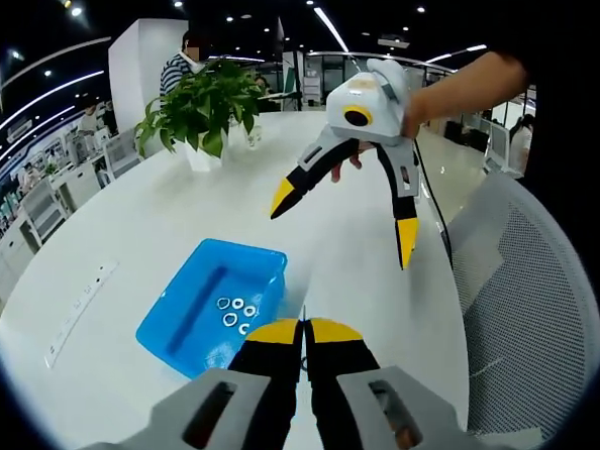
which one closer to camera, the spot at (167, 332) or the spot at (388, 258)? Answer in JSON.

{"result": "spot at (167, 332)"}

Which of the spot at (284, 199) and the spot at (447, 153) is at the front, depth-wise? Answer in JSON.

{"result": "spot at (284, 199)"}

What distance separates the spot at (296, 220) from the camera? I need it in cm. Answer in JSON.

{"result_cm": 38.1}

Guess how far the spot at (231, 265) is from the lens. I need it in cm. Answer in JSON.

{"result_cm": 28.0}

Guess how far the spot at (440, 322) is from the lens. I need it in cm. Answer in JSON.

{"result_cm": 20.1}

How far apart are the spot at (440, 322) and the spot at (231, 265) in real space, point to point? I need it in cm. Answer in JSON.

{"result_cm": 28.7}

